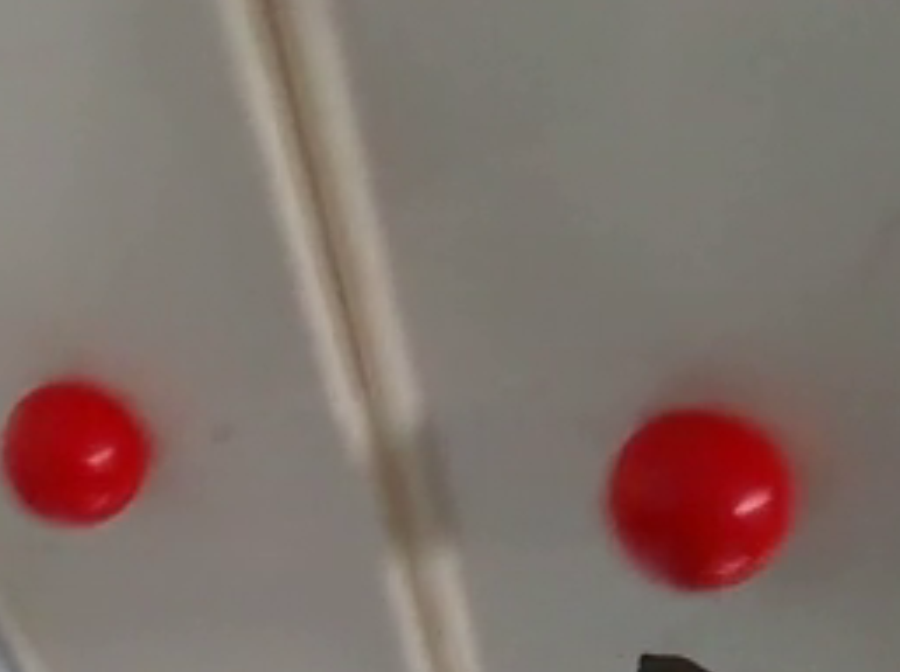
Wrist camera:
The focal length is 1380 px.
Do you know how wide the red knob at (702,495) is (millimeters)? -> Close to 18 millimeters.
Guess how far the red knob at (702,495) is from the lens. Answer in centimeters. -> Close to 13.7 centimeters.
